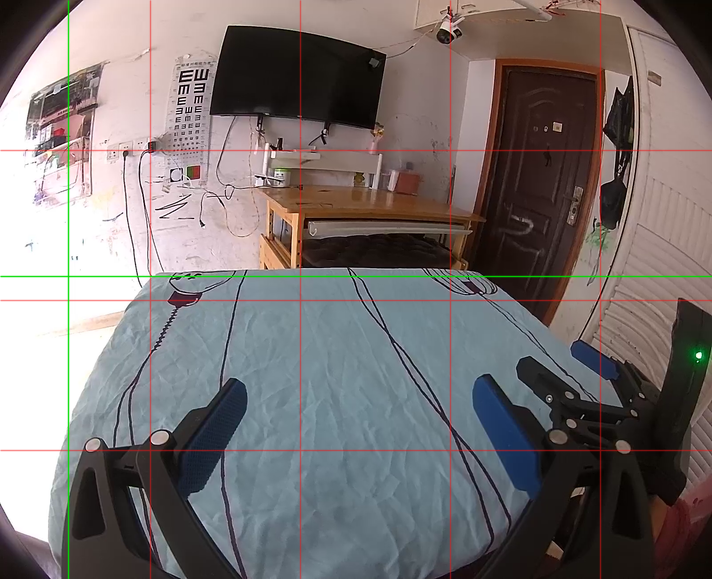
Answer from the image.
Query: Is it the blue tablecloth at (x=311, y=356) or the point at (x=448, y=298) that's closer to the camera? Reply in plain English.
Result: In this photo, of the blue tablecloth at (x=311, y=356) and the point at (x=448, y=298), the one closer to the camera is the blue tablecloth at (x=311, y=356).
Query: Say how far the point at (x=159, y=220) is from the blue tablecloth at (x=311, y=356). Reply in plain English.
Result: From the point at (x=159, y=220) to the blue tablecloth at (x=311, y=356) it is 56.5 in.
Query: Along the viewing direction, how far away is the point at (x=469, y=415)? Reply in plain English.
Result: The point at (x=469, y=415) appears at a camera distance of 7.9 in.
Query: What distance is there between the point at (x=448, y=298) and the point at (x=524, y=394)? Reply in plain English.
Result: The 3D distance between the point at (x=448, y=298) and the point at (x=524, y=394) comes to 7.7 in.
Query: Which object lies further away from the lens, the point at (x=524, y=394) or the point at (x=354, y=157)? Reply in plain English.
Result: Between the point at (x=524, y=394) and the point at (x=354, y=157), the more distant from the lens is the point at (x=354, y=157).
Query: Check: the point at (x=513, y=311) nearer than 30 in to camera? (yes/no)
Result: yes
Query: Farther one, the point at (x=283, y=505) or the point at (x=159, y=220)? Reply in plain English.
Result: When the point at (x=283, y=505) and the point at (x=159, y=220) are compared by camera distance, the farther is the point at (x=159, y=220).
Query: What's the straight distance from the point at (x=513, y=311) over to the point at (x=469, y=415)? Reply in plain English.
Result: Measured point to point, the point at (x=513, y=311) and the point at (x=469, y=415) are 10.1 in apart.
